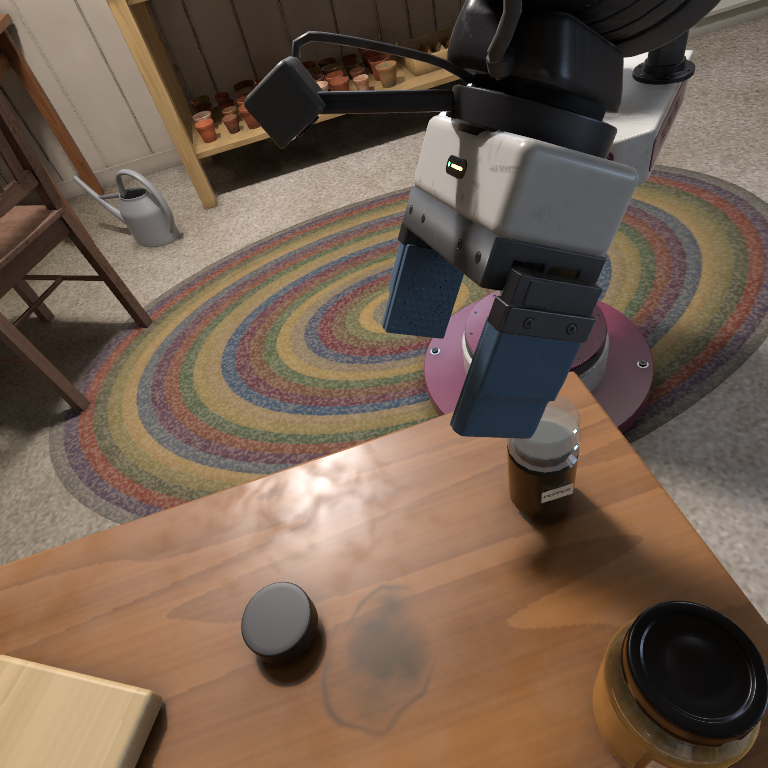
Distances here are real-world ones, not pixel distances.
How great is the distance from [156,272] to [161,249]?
0.546 feet

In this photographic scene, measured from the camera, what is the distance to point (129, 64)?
2439 millimetres

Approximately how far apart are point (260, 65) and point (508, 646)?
9.468 feet

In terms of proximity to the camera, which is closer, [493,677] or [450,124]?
[450,124]

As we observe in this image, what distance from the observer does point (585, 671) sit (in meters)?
0.293

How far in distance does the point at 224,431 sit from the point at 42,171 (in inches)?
34.15

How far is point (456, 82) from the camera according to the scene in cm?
282.5

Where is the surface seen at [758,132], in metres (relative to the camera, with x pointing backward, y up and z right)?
(-1.975, 0.913, 1.360)

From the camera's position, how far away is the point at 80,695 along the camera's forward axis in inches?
12.45

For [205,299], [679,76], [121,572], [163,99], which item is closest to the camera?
[121,572]

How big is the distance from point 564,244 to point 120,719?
1.105 ft

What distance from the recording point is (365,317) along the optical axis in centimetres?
168.5

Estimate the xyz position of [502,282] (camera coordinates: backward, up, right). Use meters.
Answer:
(-0.209, 0.039, 0.045)

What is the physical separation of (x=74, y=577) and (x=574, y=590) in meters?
0.343

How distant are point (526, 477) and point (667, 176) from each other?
6.467 ft

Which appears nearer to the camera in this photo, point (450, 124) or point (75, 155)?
point (450, 124)

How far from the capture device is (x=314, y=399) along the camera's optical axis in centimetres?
149.1

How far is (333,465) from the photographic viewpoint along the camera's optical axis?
1.362ft

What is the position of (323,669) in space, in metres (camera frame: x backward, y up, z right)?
(-0.318, -0.167, -0.035)

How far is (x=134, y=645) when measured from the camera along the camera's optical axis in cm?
34.9

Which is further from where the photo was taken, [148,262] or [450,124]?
[148,262]

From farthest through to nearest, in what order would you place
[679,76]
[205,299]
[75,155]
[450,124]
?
[75,155], [205,299], [679,76], [450,124]

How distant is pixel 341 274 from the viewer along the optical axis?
6.112ft
